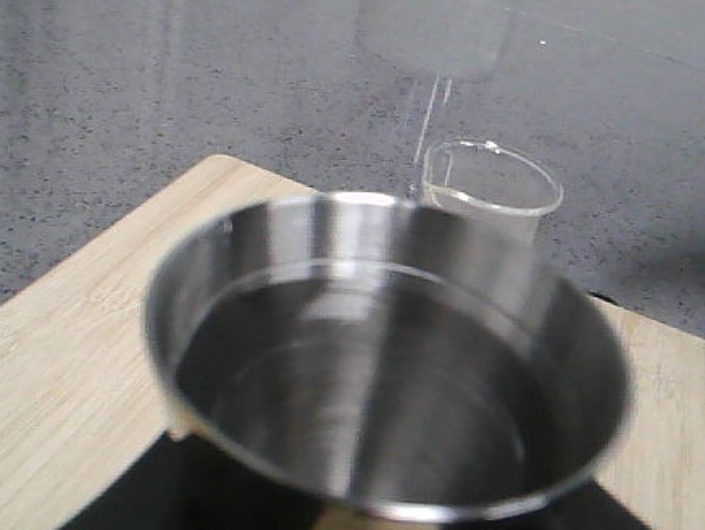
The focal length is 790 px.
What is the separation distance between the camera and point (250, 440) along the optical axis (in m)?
0.099

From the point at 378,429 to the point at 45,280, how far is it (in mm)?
200

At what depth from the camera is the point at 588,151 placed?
1.666 feet

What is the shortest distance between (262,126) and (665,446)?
0.869 feet

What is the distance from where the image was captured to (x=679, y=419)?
0.944ft

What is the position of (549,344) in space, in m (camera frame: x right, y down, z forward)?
(0.023, 0.009, 0.095)

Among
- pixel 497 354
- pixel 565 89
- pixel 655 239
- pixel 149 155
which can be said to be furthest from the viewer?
pixel 565 89

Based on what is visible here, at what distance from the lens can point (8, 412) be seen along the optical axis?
0.225 meters

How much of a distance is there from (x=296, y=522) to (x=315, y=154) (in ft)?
1.216

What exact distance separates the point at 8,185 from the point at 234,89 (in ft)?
0.540

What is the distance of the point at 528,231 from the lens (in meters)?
0.273

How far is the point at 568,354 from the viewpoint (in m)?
0.092

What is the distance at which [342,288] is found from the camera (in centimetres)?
10.2

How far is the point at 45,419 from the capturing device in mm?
227

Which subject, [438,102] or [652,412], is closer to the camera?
[652,412]

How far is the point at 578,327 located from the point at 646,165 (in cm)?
45.4

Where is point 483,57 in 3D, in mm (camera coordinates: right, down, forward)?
(103, -164, 617)

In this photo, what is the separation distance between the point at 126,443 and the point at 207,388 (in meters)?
0.136

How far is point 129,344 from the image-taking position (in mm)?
257

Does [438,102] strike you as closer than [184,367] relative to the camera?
No

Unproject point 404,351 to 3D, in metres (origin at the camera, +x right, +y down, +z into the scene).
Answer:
(0.007, 0.011, 0.102)

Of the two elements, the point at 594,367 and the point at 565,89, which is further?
the point at 565,89

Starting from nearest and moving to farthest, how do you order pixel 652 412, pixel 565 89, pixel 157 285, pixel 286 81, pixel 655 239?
pixel 157 285
pixel 652 412
pixel 655 239
pixel 286 81
pixel 565 89
